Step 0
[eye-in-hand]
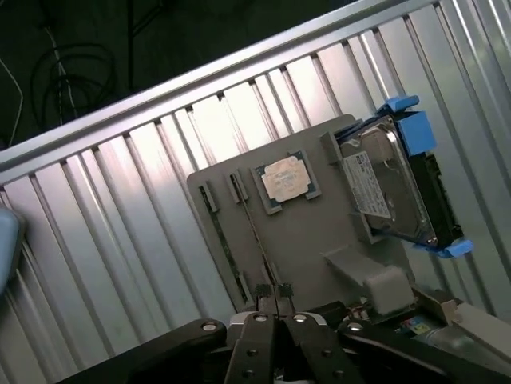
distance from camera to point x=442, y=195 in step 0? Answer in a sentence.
Point x=442, y=195 in step 0 lies at roughly 216 mm from the camera.
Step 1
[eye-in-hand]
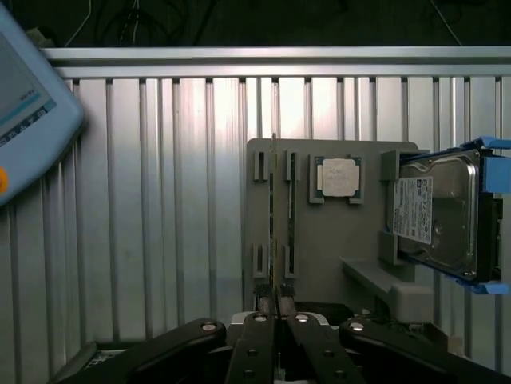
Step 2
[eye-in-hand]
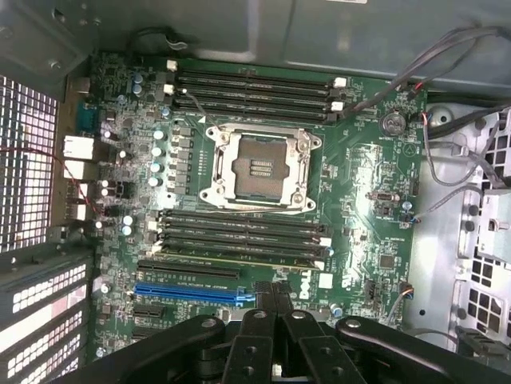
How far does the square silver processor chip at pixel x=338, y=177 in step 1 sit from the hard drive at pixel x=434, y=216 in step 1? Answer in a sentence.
Going straight from the hard drive at pixel x=434, y=216 in step 1 to the square silver processor chip at pixel x=338, y=177 in step 1 covers 112 mm.
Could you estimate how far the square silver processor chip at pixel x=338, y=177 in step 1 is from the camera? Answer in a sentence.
The square silver processor chip at pixel x=338, y=177 in step 1 appears at a camera distance of 360 mm.
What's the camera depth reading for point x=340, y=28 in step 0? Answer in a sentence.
The estimated depth of point x=340, y=28 in step 0 from the camera is 369 mm.
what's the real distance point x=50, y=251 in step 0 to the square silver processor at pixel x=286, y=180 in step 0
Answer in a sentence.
From point x=50, y=251 in step 0 to the square silver processor at pixel x=286, y=180 in step 0 it is 286 mm.
